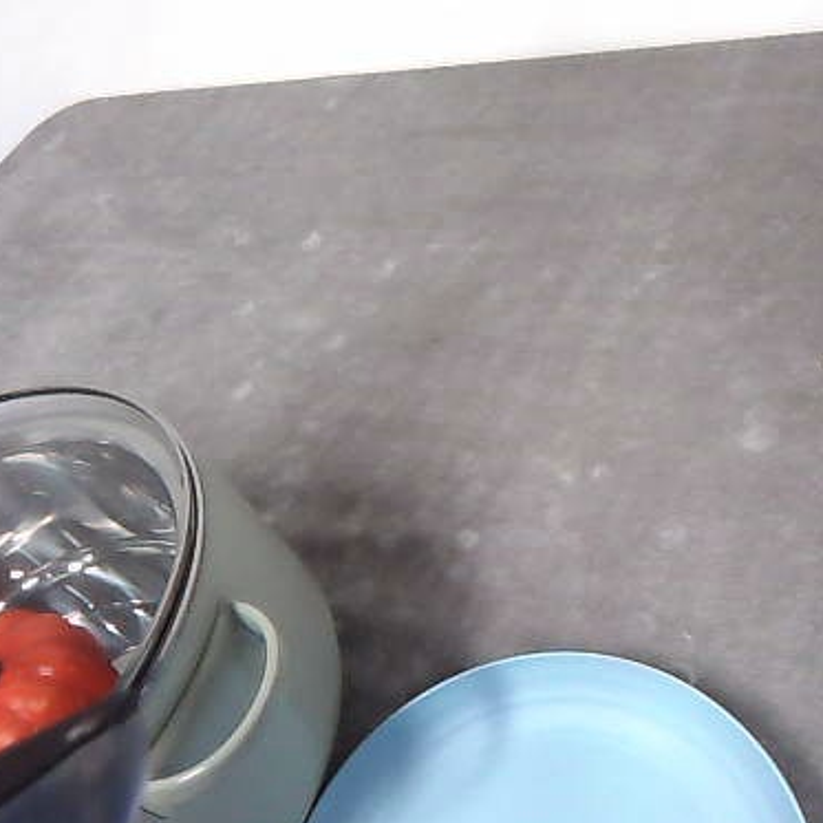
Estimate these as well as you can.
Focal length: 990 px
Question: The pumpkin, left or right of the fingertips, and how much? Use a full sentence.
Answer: The arm's lateral step to align the jaws with the pumpkin is 18.5 centimeters left.

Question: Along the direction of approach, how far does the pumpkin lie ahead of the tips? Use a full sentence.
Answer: In the gripper's forward direction, the gap from the tips to the pumpkin measures 21.5 centimeters.

